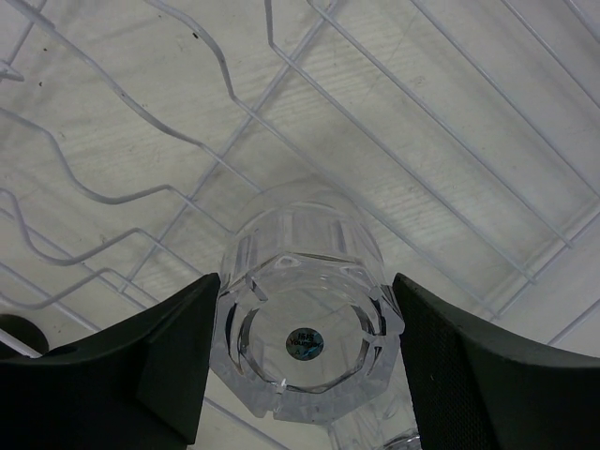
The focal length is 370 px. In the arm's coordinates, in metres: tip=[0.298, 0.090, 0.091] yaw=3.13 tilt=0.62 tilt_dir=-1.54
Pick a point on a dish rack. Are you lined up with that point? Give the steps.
Dish rack: at (448, 112)
Spot straight below the gripper: (304, 275)
Error right in the image: about 0.078 m
Error up in the image: about 0.067 m
Image right, in the arm's axes = (cos(yaw), sin(yaw)) = (cos(3.13), sin(3.13)) = (-1.000, 0.012)
Image up, in the arm's axes = (-sin(yaw), cos(yaw)) = (-0.012, -1.000)
Move = error right * image right + error up * image up = 0.078 * (-1.000, 0.012) + 0.067 * (-0.012, -1.000) = (-0.079, -0.066) m
Target = tip + move = (0.298, 0.090) + (-0.079, -0.066) = (0.219, 0.024) m
Length of the move = sqrt((-0.079)^2 + (-0.066)^2) = 0.103 m
Lined up (within 0.02 m)? 0.103 >= 0.02, so no
